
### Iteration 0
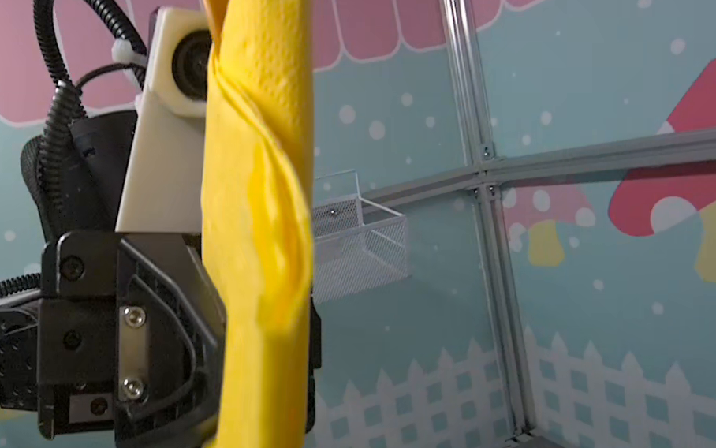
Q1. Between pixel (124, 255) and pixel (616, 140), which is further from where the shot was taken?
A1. pixel (616, 140)


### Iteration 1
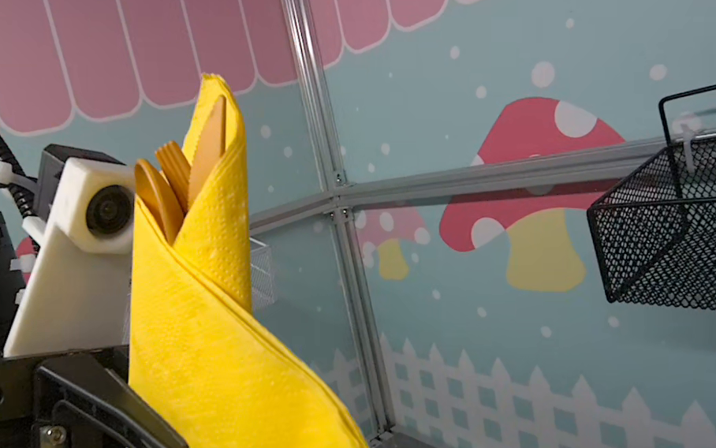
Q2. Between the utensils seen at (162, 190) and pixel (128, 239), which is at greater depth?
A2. pixel (128, 239)


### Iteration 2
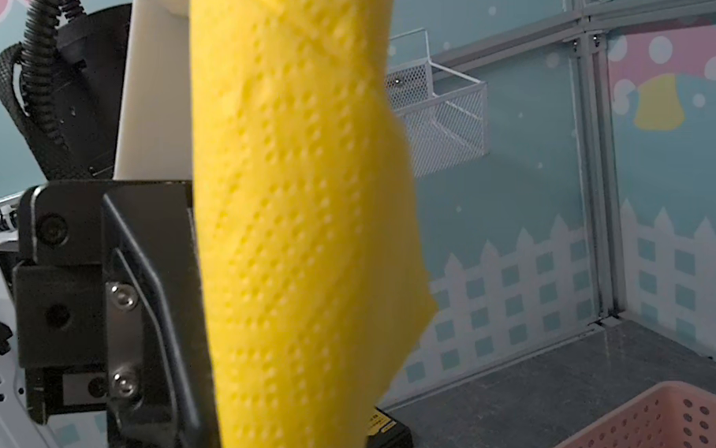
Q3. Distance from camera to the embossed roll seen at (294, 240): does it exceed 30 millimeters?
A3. yes

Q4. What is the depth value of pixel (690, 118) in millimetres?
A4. 756 millimeters

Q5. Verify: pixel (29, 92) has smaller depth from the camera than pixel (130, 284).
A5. no

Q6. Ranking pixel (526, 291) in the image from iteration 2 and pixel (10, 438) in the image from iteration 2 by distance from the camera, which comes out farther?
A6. pixel (526, 291) in the image from iteration 2

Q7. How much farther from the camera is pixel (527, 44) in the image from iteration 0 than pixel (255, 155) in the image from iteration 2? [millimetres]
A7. 801 millimeters

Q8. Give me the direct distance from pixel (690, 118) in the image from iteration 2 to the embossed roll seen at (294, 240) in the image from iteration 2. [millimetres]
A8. 819 millimeters

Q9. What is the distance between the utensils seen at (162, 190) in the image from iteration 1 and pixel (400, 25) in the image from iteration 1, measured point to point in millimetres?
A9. 715 millimeters

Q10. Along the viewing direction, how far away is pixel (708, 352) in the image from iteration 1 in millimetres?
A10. 634 millimeters

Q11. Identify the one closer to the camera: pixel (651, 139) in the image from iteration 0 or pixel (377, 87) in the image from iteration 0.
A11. pixel (651, 139) in the image from iteration 0

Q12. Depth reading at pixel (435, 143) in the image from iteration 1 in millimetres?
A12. 823 millimeters

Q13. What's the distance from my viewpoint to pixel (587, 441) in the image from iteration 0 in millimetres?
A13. 907 millimeters

